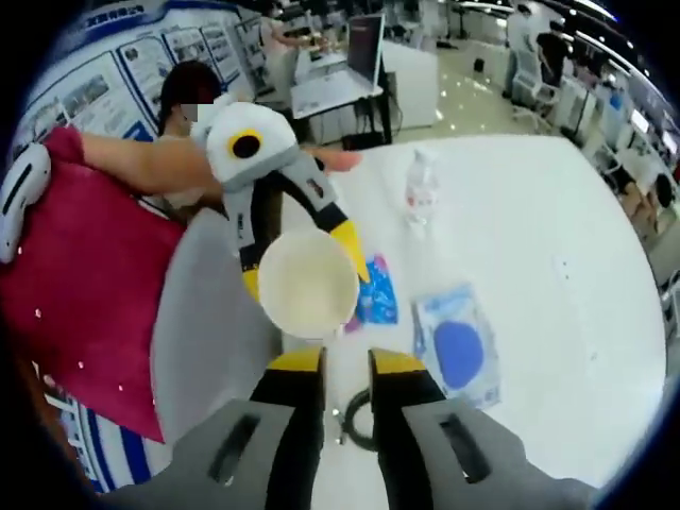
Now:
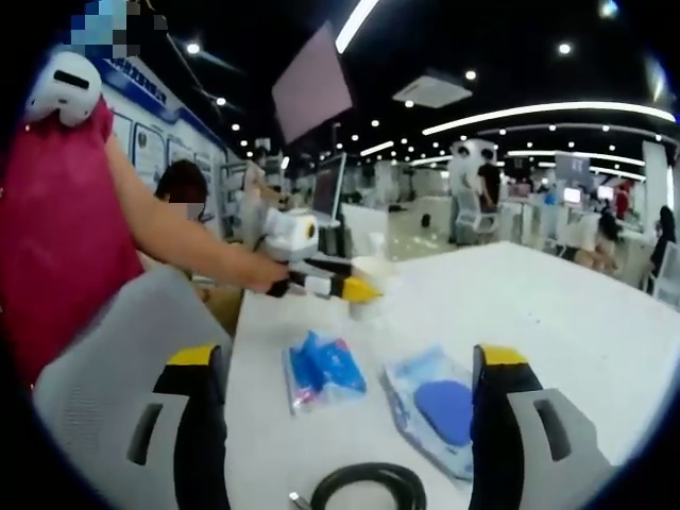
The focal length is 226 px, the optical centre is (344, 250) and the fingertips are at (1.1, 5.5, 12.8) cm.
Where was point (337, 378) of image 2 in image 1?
[373, 307]
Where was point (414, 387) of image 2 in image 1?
[438, 323]
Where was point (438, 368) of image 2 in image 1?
[462, 308]
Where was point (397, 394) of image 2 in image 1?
[422, 329]
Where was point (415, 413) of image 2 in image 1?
[431, 349]
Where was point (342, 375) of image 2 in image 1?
[378, 301]
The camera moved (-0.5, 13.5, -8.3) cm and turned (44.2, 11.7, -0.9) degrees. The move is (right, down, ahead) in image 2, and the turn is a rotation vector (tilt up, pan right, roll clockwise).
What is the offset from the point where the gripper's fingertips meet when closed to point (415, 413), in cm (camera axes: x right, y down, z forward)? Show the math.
Match in image 1: (431, 349)
Lens distortion: noticeable, but triangulation still works here
With the camera's turn undone = (431, 349) rotated by (-44.2, -11.7, 0.9) degrees = (449, 758)
Disparity in y = 758 - 413 = 345 px
Pixels from centre = 758 - 250 = 508 px
Depth = (focal length * move down - pixels from centre * move ahead) / disparity = (226 * 13.5 - 508 * (-8.3)) / 345 = (3051 - (-4216.4)) / 345 = 7267.4 / 345 = 21.1 cm
Right of the camera: about 8.6 cm
Down from the camera: about 19.7 cm
From the fingertips = (right, down, depth) - fingertips = (8.6, 19.7, 21.1) - (1.1, 5.5, 12.8) = (7.5, 14.2, 8.3) cm
Between the fingers? no
